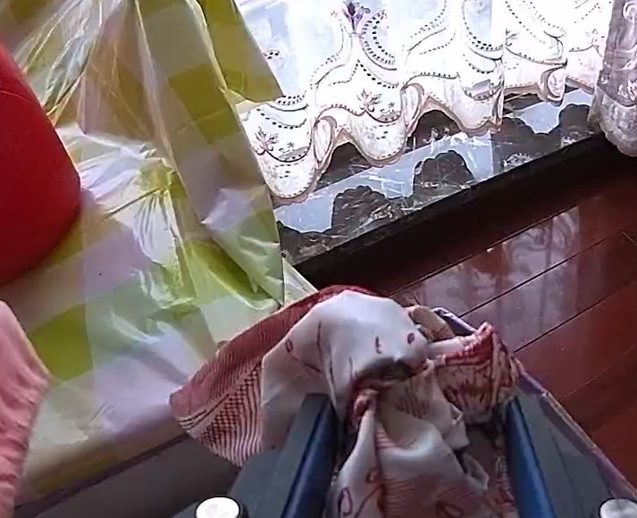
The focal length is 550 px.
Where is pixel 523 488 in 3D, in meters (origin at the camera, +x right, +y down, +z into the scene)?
(0.034, 0.040, 0.084)

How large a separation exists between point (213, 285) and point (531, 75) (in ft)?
3.368

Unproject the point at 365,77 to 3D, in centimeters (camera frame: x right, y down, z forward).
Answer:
(7.8, -33.1, 96.4)

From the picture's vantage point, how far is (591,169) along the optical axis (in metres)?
1.185

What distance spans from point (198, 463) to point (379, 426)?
22.6 centimetres

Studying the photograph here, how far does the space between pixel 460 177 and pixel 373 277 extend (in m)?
0.284

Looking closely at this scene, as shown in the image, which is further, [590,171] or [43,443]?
[590,171]

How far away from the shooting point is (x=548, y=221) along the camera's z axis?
1121 mm

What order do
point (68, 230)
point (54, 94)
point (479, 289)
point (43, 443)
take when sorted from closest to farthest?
point (43, 443)
point (68, 230)
point (54, 94)
point (479, 289)

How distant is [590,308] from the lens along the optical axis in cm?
94.6

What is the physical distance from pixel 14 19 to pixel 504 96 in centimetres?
89.5

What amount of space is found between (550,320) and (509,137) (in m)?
0.465

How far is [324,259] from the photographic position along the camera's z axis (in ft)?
3.607

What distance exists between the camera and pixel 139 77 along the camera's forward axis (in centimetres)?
39.9

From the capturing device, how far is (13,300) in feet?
1.123

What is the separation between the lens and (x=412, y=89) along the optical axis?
1023 millimetres

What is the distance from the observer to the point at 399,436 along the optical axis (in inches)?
4.05

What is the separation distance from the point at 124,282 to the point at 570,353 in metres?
0.820

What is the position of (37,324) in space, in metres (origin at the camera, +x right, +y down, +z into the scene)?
(-0.182, 0.040, 0.319)

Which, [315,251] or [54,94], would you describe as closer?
[54,94]

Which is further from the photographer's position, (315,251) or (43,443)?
(315,251)

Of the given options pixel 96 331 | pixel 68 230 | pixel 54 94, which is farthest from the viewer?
pixel 54 94

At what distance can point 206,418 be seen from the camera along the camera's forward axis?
5.46 inches
